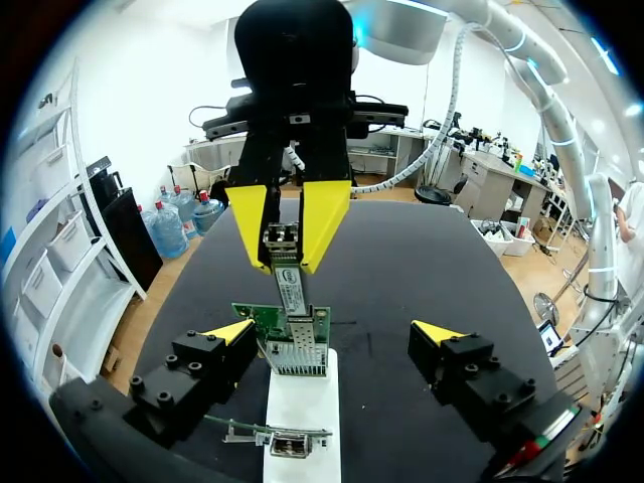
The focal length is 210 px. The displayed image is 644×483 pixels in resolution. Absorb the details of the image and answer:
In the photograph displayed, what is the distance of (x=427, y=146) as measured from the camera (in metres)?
2.126

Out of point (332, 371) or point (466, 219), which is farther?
point (466, 219)

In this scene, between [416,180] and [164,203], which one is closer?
[164,203]

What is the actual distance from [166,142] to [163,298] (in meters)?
1.708

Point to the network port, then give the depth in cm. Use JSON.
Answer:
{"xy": [302, 331], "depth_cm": 14.0}

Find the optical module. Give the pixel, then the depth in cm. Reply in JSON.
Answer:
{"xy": [291, 287], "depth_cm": 11.4}

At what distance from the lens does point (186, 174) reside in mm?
1527

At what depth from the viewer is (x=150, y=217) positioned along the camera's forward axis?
1.206m

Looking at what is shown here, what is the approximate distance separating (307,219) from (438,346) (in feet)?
0.284

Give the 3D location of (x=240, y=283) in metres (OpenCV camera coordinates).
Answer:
(-0.155, 0.063, 0.333)

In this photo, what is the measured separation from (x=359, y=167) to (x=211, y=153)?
2170 mm

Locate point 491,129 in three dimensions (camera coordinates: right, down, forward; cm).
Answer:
(226.3, -165.9, 201.7)

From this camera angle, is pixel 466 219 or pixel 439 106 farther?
pixel 439 106

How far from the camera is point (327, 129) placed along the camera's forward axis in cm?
12.0

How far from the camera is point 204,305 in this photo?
290mm

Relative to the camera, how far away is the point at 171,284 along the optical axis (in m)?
1.209

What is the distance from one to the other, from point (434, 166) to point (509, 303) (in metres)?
2.256

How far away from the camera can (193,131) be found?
2.017 m

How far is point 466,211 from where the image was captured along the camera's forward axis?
5.412ft
